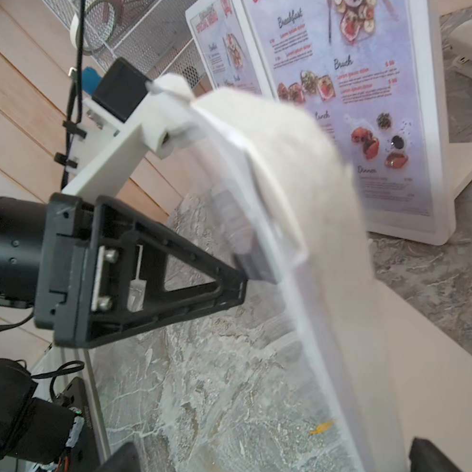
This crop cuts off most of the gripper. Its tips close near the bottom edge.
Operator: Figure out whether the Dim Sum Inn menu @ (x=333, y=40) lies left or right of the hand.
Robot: right
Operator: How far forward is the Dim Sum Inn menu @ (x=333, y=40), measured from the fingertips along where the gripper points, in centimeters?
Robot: 21.0
